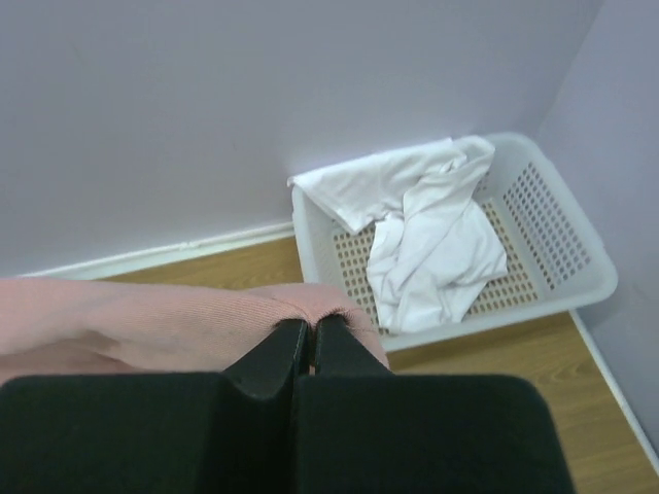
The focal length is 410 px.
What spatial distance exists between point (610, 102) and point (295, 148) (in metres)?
0.372

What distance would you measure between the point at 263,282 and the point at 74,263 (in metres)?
0.314

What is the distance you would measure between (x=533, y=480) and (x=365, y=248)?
22.88 inches

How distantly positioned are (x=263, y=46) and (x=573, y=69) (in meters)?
0.379

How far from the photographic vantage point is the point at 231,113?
0.460m

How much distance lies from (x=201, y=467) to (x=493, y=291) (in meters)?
0.577

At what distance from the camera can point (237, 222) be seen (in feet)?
2.086

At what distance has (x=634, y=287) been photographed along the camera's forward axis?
1.564 ft

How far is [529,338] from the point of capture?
530 mm

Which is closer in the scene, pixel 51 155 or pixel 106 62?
pixel 106 62

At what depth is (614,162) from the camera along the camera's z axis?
46.6cm

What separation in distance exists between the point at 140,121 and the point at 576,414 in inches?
24.04

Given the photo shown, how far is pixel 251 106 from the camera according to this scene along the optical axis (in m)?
0.457

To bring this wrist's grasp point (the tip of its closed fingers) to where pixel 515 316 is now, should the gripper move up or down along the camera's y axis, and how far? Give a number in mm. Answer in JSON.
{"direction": "down", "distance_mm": 54}

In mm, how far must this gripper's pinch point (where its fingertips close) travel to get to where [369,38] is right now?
358

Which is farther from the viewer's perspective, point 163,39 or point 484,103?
point 484,103

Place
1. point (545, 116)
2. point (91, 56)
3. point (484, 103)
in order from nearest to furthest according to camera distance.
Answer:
point (91, 56)
point (484, 103)
point (545, 116)

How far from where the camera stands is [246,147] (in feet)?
1.670

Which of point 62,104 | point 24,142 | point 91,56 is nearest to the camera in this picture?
point 91,56

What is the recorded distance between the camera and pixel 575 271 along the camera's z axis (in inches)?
19.64

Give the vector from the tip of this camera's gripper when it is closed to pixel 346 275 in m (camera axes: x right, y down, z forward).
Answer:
(0.027, 0.018, 0.441)

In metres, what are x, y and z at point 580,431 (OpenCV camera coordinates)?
(0.292, 0.215, 0.471)

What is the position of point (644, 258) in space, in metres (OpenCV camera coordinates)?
(0.355, 0.011, 0.455)

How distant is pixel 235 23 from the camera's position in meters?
0.374

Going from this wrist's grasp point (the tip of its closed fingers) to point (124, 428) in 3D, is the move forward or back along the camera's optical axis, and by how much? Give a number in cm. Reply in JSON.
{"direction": "back", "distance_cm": 11.8}

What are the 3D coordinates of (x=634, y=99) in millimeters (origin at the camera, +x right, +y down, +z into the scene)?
(317, -157, 418)

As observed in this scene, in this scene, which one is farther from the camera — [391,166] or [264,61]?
[391,166]
